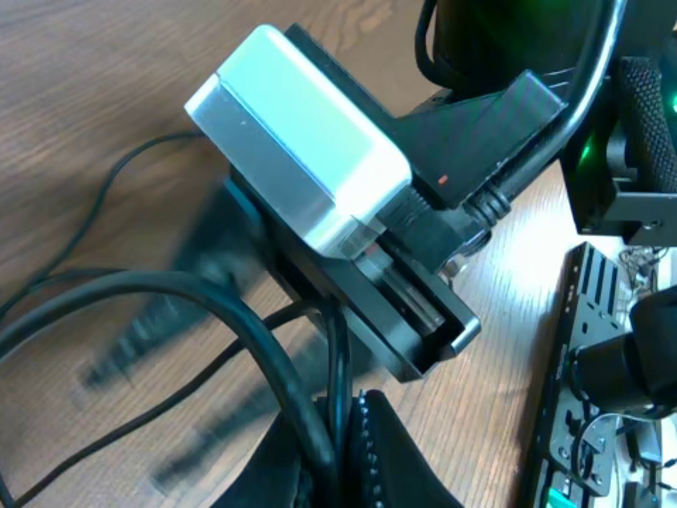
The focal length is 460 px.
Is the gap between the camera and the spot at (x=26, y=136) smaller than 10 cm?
No.

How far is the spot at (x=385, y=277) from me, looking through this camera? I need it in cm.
14.7 cm.

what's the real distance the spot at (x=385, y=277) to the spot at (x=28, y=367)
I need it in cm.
24.9 cm.

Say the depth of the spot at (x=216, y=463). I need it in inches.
11.6 in.

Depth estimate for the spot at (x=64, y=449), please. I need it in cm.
26.4 cm.

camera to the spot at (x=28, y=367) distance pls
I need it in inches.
10.9 in.

